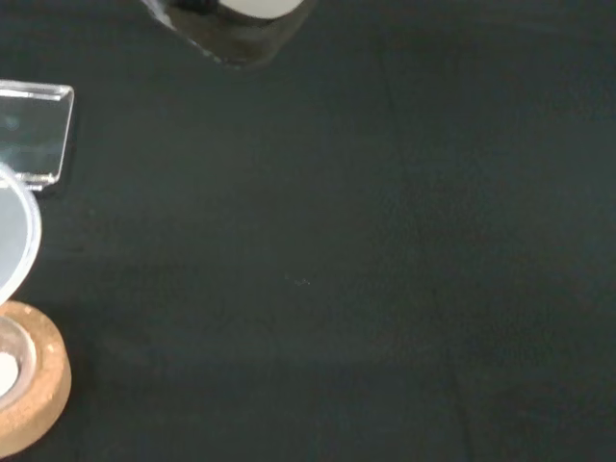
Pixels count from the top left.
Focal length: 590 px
1. Given 60 cm, is the spot at (55, 295) nearer the camera than that? Yes or no?
Yes.
2. The spot at (600, 342) — depth? Answer in a sentence.
In camera coordinates, the spot at (600, 342) has a depth of 43.8 cm.
3. What's the depth of the spot at (335, 316) in this frame? Answer in a sentence.
The estimated depth of the spot at (335, 316) from the camera is 40.4 cm.
4. what depth is the spot at (353, 56) at
Answer in a sentence.
In this image, the depth of the spot at (353, 56) is roughly 58.2 cm.
5. From the camera, how far is the spot at (586, 158)? Answer in a sentence.
The distance between the lens and the spot at (586, 158) is 56.0 cm.
6. Work out how far the spot at (49, 78) is from the camera's viewpoint. Answer in a sentence.
The camera sees the spot at (49, 78) at a depth of 48.3 cm.
7. How much distance separates the camera from the spot at (597, 370)? Answer in a sentence.
From where the picture was taken, the spot at (597, 370) is about 42.3 cm away.
